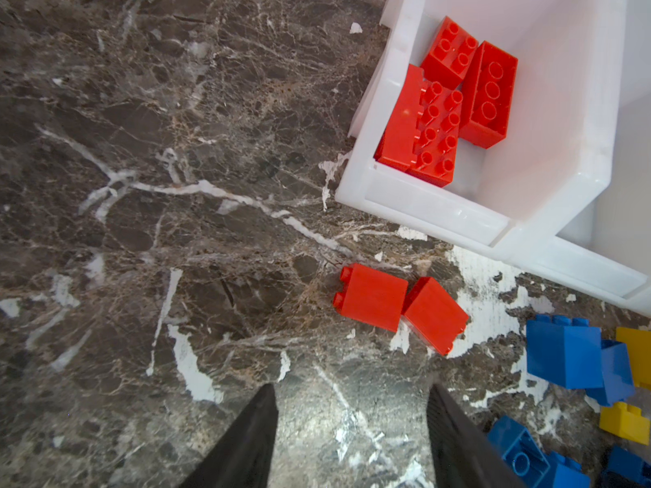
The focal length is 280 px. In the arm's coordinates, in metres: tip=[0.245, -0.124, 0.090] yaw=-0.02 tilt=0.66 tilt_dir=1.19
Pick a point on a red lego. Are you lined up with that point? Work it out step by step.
Red lego: at (370, 300)
Spot straight below the gripper: (313, 348)
Error right in the image ≈ 0.032 m
Error up in the image ≈ 0.028 m
Image right, in the arm's axes = (cos(yaw), sin(yaw)) = (cos(-0.02), sin(-0.02)) = (1.000, -0.020)
Image up, in the arm's axes = (-sin(yaw), cos(yaw)) = (0.020, 1.000)
Move = error right * image right + error up * image up = 0.032 * (1.000, -0.020) + 0.028 * (0.020, 1.000) = (0.033, 0.027) m
New position = tip + move = (0.245, -0.124) + (0.033, 0.027) = (0.278, -0.097) m
Length of the move = sqrt(0.033^2 + 0.027^2) = 0.043 m
Lined up (within 0.02 m)? 0.043 >= 0.02, so no
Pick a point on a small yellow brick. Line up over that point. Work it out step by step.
Small yellow brick: at (622, 419)
Spot straight below the gripper: (313, 348)
Error right in the image ≈ 0.242 m
Error up in the image ≈ -0.062 m
Image right, in the arm's axes = (cos(yaw), sin(yaw)) = (cos(-0.02), sin(-0.02)) = (1.000, -0.020)
Image up, in the arm's axes = (-sin(yaw), cos(yaw)) = (0.020, 1.000)
Move = error right * image right + error up * image up = 0.242 * (1.000, -0.020) + (-0.062) * (0.020, 1.000) = (0.241, -0.067) m
New position = tip + move = (0.245, -0.124) + (0.241, -0.067) = (0.486, -0.191) m
Length of the move = sqrt(0.241^2 + (-0.067)^2) = 0.250 m
Lined up before moving (within 0.02 m)? 0.250 >= 0.02, so no
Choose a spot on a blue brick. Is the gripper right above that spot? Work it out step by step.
Blue brick: at (617, 390)
Spot straight below the gripper: (313, 348)
Error right in the image ≈ 0.237 m
Error up in the image ≈ -0.041 m
Image right, in the arm's axes = (cos(yaw), sin(yaw)) = (cos(-0.02), sin(-0.02)) = (1.000, -0.020)
Image up, in the arm's axes = (-sin(yaw), cos(yaw)) = (0.020, 1.000)
Move = error right * image right + error up * image up = 0.237 * (1.000, -0.020) + (-0.041) * (0.020, 1.000) = (0.236, -0.046) m
New position = tip + move = (0.245, -0.124) + (0.236, -0.046) = (0.481, -0.170) m
Length of the move = sqrt(0.236^2 + (-0.046)^2) = 0.240 m
Lined up (within 0.02 m)? 0.240 >= 0.02, so no
